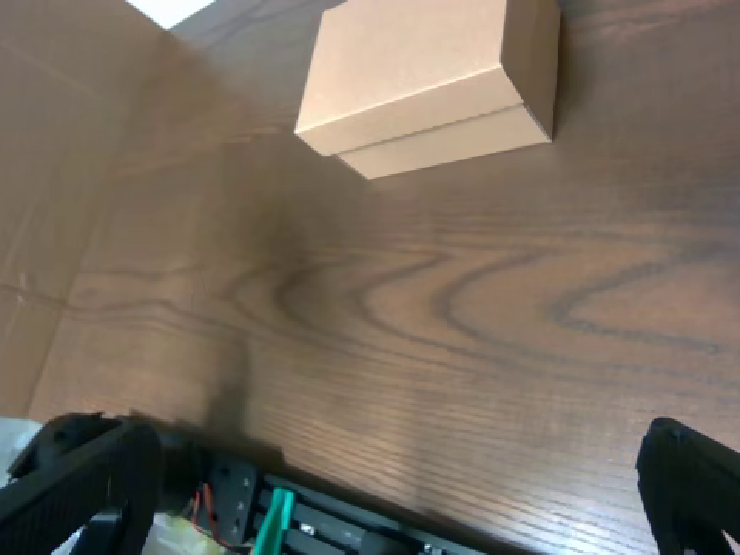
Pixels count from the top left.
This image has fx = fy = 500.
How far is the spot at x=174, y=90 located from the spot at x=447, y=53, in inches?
Estimated: 28.7 inches.
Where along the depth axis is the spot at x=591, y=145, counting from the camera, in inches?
Estimated at 14.5 inches.
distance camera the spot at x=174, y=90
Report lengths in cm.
Its depth is about 92.1 centimeters.
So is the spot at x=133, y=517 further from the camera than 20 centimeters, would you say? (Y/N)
N.
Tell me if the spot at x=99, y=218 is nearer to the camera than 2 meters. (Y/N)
Y.
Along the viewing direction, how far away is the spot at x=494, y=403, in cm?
Looks like 35.7 centimeters.
